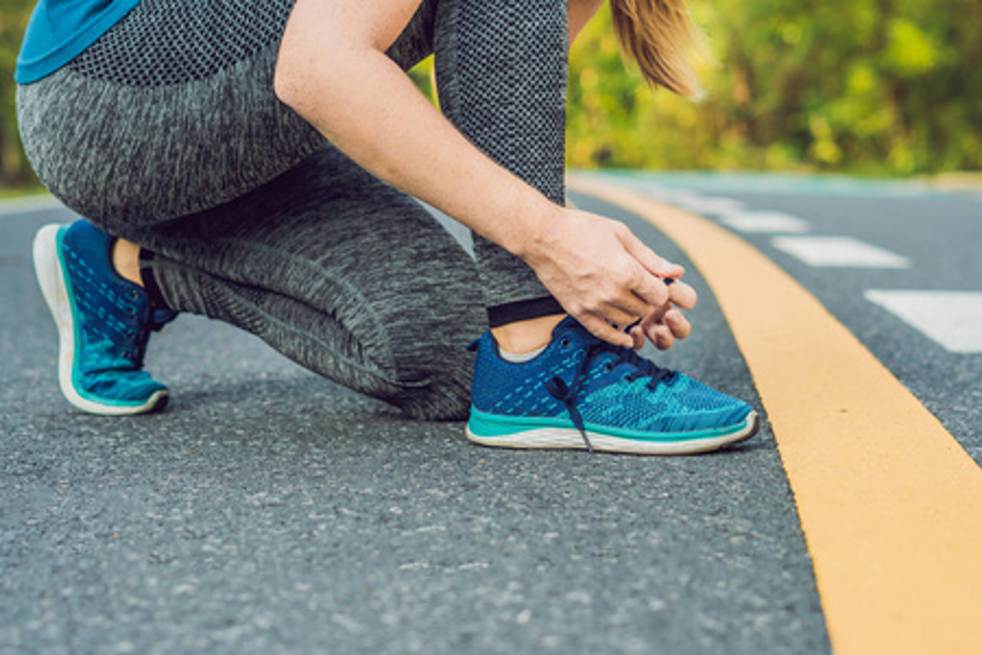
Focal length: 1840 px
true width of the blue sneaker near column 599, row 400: 0.3 ft
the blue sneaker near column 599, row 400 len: 0.9 ft
